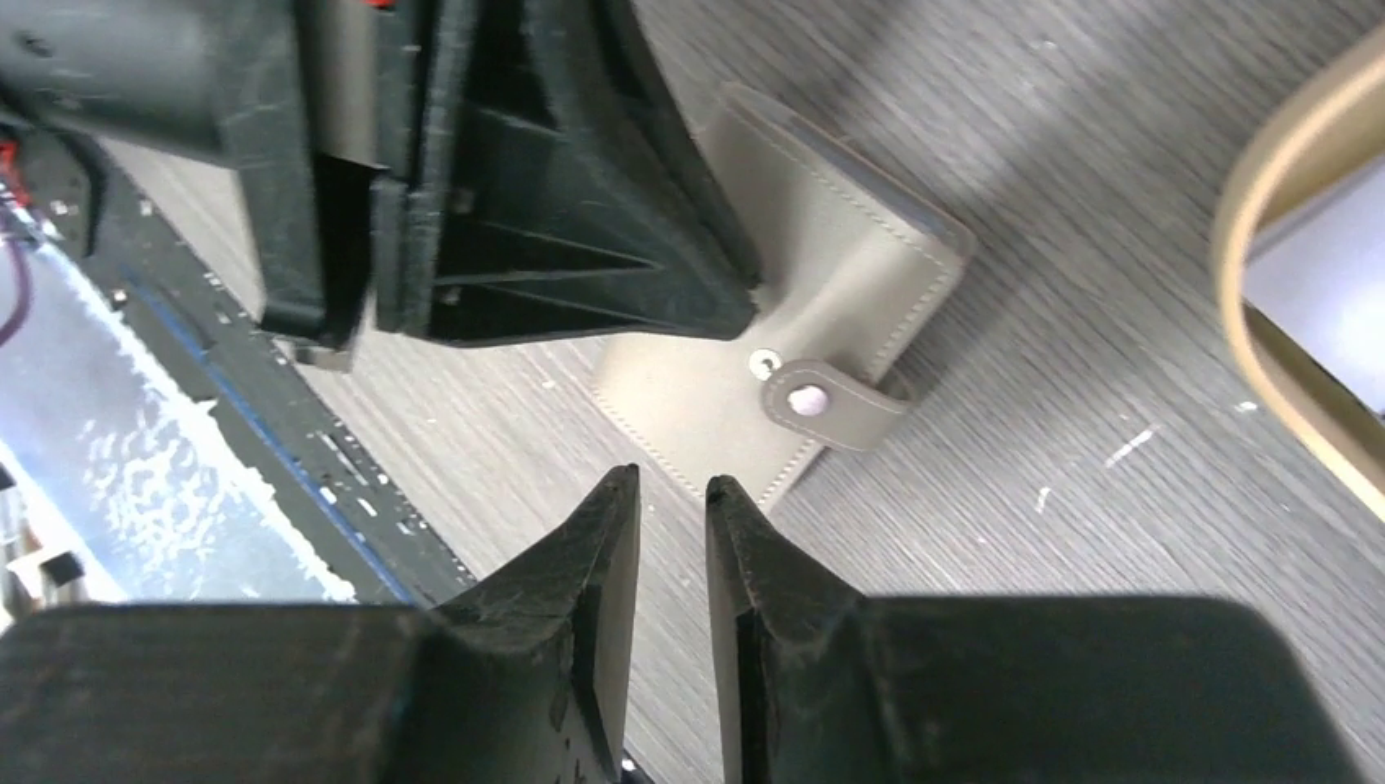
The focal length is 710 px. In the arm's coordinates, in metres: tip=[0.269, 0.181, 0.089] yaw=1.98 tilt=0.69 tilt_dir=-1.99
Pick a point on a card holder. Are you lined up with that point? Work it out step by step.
Card holder: at (737, 407)
Where the gripper would land if it went straight down: (753, 415)
Gap right in the picture ≈ -0.011 m
Gap up in the picture ≈ -0.005 m
Picture right, in the arm's axes = (cos(yaw), sin(yaw)) = (cos(1.98), sin(1.98)) = (-0.398, 0.917)
Picture up, in the arm's axes = (-sin(yaw), cos(yaw)) = (-0.917, -0.398)
Move = gap right × picture right + gap up × picture up = -0.011 × (-0.398, 0.917) + (-0.005) × (-0.917, -0.398) = (0.009, -0.008) m
Target = tip + move = (0.269, 0.181) + (0.009, -0.008) = (0.278, 0.173) m
Length of the move = √(0.009² + (-0.008)²) = 0.012 m
Lined up (within 0.02 m)? 0.012 < 0.02, so yes
